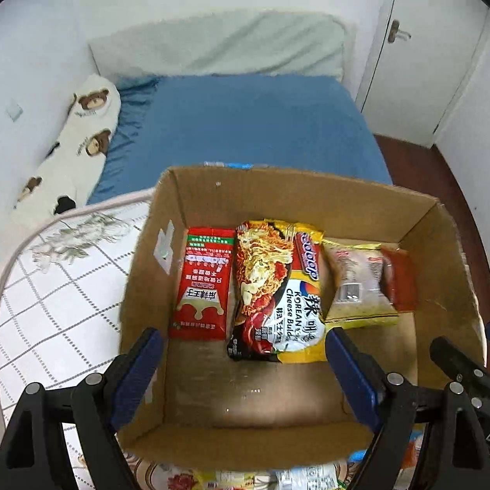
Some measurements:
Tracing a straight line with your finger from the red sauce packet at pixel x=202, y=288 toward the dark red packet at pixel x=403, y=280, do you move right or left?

right

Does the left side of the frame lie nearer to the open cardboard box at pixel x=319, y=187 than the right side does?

no

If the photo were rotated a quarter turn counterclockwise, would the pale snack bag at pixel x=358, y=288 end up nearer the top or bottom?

top

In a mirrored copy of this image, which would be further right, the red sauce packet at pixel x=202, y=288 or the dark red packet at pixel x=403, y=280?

the red sauce packet

